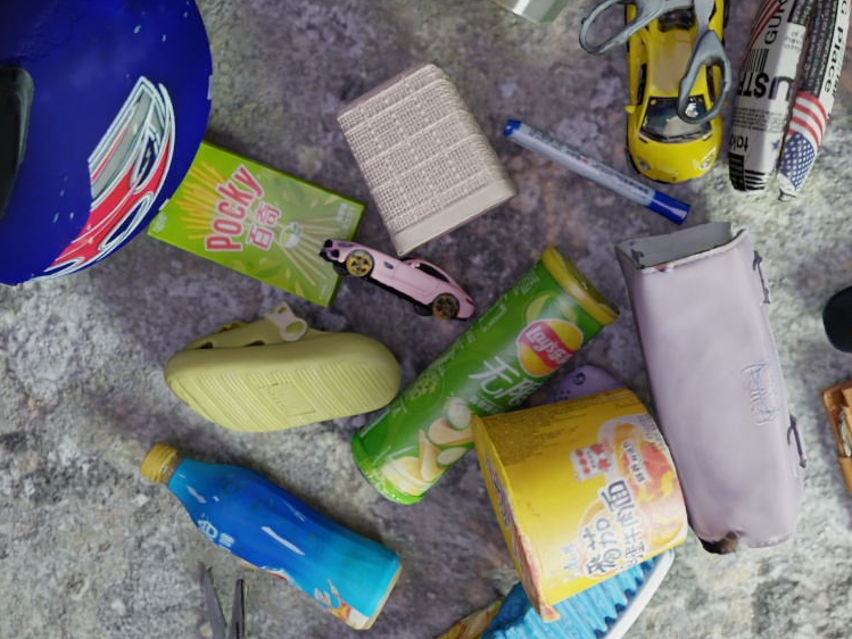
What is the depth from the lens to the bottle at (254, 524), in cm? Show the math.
Edge pixels: (145, 458), (387, 597)
Physical size parallel to the image plane ~ 22.0 cm
Size in pixels = sqrt((387 - 145)**2 + (597 - 458)**2) = 279 px
Focal length ~ 1040 px
Depth = focal length * physical size / size in pixels = 1040 * 22.0 / 279 = 82.0 cm
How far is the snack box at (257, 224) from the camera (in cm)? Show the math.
Edge pixels: (163, 207), (342, 278)
Physical size parallel to the image plane ~ 14.9 cm
Size in pixels = sqrt((342 - 163)**2 + (278 - 207)**2) = 193 px
Depth = focal length * physical size / size in pixels = 1040 * 14.9 / 193 = 80.3 cm
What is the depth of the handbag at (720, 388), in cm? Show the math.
Edge pixels: (684, 228), (762, 548)
Physical size parallel to the image plane ~ 22.2 cm
Size in pixels = sqrt((762 - 684)**2 + (548 - 228)**2) = 329 px
Depth = focal length * physical size / size in pixels = 1040 * 22.2 / 329 = 70.2 cm
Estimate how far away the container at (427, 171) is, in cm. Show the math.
Edge pixels: (383, 83), (460, 226)
Physical size parallel to the image plane ~ 11.6 cm
Size in pixels = sqrt((460 - 383)**2 + (226 - 83)**2) = 162 px
Depth = focal length * physical size / size in pixels = 1040 * 11.6 / 162 = 74.5 cm
